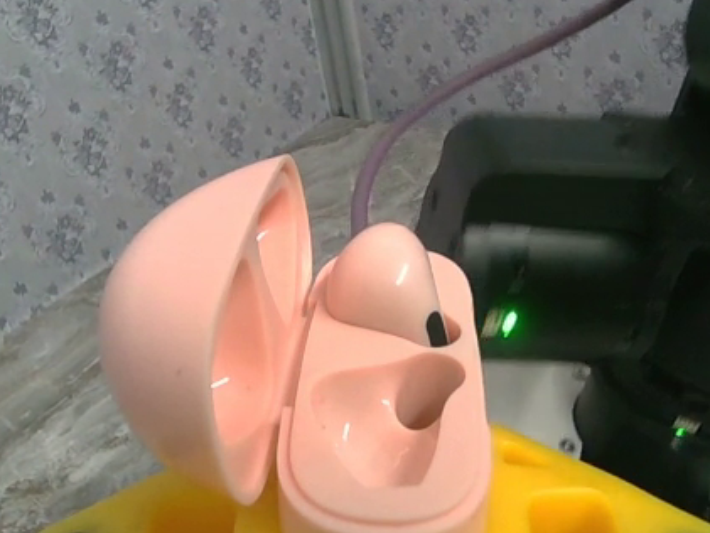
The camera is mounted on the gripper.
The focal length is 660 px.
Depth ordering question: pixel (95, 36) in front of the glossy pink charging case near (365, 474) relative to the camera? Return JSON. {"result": false}
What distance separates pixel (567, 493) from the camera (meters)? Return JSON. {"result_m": 0.070}
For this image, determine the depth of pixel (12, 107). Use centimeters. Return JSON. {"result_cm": 56.7}
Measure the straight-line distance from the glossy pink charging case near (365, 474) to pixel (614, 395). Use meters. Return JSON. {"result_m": 0.183}
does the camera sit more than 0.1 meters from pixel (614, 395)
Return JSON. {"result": true}
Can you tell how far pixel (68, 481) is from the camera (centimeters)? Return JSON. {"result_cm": 43.8}
